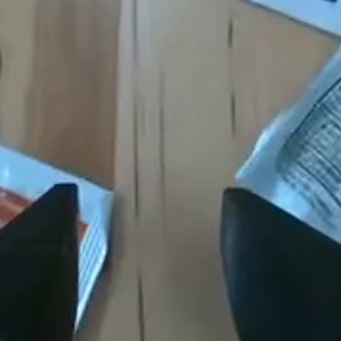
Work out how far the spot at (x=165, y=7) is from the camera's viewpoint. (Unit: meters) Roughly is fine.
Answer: 0.13 metres
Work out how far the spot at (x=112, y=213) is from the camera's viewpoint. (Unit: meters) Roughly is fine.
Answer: 0.13 metres
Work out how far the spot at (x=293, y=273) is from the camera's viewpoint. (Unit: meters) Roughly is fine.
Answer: 0.08 metres
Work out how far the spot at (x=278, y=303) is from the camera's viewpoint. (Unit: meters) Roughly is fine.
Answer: 0.09 metres
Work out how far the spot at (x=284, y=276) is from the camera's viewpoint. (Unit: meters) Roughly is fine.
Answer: 0.08 metres
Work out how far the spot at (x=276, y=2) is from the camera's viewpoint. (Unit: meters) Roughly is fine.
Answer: 0.13 metres
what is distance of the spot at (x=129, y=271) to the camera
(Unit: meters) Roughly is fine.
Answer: 0.13 metres
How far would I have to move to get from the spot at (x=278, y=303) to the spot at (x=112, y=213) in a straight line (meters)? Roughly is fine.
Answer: 0.05 metres
